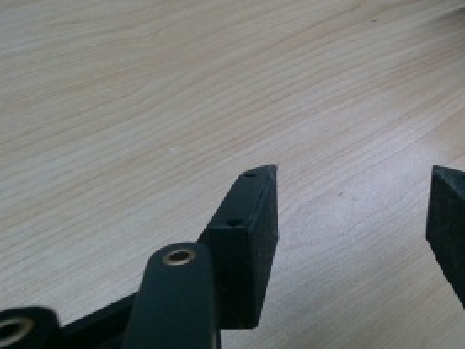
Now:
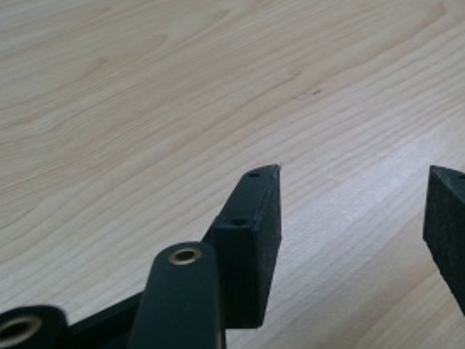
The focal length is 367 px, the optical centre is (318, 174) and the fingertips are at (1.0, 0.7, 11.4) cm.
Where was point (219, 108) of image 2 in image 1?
[290, 27]
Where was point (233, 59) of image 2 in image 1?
out of view
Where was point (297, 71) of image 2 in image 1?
[356, 5]
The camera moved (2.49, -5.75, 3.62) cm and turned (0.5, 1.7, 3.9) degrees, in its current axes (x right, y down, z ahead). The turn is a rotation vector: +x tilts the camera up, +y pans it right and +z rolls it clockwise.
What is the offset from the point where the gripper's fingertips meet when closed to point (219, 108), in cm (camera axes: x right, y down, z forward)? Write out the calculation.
Match in image 1: (290, 27)
Lens distortion: small
Corrected for the turn = (290, 27) rotated by (-0.5, -1.7, -3.9) degrees = (269, 33)
Shift in y = 33 − 108 = -75 px
Pixels from centre = 33 − 174 = -141 px
Depth = (focal length × move down − pixels from centre × move ahead) ÷ shift = (367 × (-5.75) − (-141) × 3.62) ÷ (-75) = (-2110.25 − (-510.42)) ÷ (-75) = -1599.83 ÷ (-75) = 21.3 cm
Right of the camera = (x − centre x) × depth ÷ focal length = (219 − 318) × 21.3 ÷ 367 = -5.7 cm
Down from the camera = (y − centre y) × depth ÷ focal length = (108 − 174) × 21.3 ÷ 367 = -3.8 cm
Offset = (right, down, depth) − fingertips = (-5.7, -3.8, 21.3) − (1.0, 0.7, 11.4) = (-6.7, -4.5, 9.9) cm
Between the fingers? no
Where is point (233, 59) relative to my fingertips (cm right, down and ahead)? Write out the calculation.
Match in image 1: out of view, so can't triangulate
Depth by eye ≈ 23.9 cm
Right of the camera = (x − centre x) × depth ÷ focal length = (233 − 318) × 23.9 ÷ 367 = -5.5 cm
Down from the camera = (y − centre y) × depth ÷ focal length = (59 − 174) × 23.9 ÷ 367 = -7.5 cm
Offset = (right, down, depth) − fingertips = (-5.5, -7.5, 23.9) − (1.0, 0.7, 11.4) = (-6.5, -8.2, 12.5) cm
Between the fingers? no
